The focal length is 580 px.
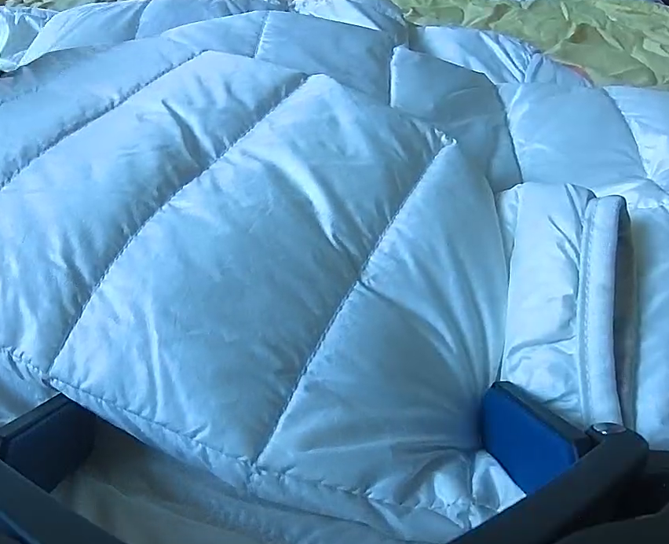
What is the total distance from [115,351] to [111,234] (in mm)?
34

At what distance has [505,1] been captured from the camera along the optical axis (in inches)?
18.92

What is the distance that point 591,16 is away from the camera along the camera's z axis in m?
0.46

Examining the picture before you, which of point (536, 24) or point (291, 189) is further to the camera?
point (536, 24)

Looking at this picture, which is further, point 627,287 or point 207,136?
point 207,136

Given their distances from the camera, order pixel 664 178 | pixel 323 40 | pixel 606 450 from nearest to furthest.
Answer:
pixel 606 450 → pixel 664 178 → pixel 323 40

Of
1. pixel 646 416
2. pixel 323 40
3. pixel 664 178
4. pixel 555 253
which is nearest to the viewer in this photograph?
pixel 646 416

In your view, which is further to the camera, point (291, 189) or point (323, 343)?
point (291, 189)

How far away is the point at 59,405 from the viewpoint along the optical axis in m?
0.11

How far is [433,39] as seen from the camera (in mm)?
287

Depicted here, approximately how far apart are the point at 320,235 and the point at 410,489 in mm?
63

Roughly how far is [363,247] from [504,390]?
49 millimetres

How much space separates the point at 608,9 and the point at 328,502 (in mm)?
558

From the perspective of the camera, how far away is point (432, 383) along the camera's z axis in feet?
0.42

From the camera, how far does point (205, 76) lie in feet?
0.62

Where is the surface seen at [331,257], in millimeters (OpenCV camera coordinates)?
(-1, -3, 139)

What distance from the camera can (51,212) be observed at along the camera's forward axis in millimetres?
145

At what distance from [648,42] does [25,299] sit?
0.48 metres

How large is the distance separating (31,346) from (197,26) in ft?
0.54

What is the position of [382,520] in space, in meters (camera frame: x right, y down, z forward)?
(0.010, 0.050, 0.112)

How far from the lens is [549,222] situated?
15.1 cm

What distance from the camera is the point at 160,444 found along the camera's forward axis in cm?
11.3

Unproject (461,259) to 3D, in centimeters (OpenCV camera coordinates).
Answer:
(3.2, -0.3, 14.5)
